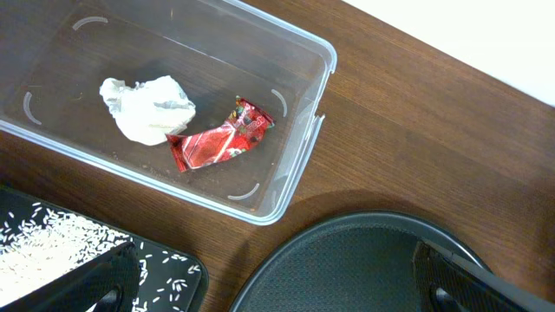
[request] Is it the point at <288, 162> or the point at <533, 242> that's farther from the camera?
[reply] point at <533, 242>
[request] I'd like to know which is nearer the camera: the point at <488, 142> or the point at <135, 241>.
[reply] point at <135, 241>
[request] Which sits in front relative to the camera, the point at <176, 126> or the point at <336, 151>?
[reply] point at <176, 126>
